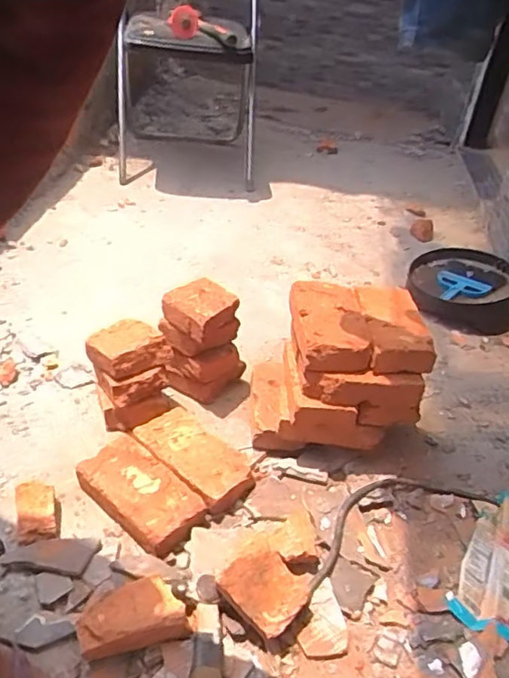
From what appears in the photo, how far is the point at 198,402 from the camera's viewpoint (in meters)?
1.130

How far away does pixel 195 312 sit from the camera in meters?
1.021

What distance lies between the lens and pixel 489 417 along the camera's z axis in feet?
3.809

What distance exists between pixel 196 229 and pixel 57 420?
82.5 centimetres

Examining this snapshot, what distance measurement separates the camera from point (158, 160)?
2.212 metres

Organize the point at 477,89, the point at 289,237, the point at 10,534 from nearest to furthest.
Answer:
the point at 10,534
the point at 289,237
the point at 477,89

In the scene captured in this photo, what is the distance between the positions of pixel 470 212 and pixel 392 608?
1.595 metres

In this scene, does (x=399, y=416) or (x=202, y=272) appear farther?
(x=202, y=272)

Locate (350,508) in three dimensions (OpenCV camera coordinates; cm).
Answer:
(15.4, 27.1, 94.0)

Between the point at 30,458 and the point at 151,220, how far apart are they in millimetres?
927

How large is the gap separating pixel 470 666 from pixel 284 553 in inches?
10.78

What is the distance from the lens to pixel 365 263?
1.665 metres

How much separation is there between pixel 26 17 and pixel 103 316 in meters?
1.093

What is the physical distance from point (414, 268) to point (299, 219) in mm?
467

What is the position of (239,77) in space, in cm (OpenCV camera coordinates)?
(-6.7, -114.6, 263.6)

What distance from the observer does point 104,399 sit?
1063 millimetres

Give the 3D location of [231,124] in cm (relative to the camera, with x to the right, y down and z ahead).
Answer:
(-9.3, -86.7, 243.2)

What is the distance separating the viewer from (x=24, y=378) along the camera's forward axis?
3.737 feet

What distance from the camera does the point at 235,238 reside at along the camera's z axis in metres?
1.711

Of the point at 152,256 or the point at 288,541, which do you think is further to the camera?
the point at 152,256

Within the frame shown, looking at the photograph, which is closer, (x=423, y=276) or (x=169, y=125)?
(x=423, y=276)

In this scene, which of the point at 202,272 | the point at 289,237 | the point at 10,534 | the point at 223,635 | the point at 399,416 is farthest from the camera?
the point at 289,237

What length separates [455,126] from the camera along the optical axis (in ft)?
8.120
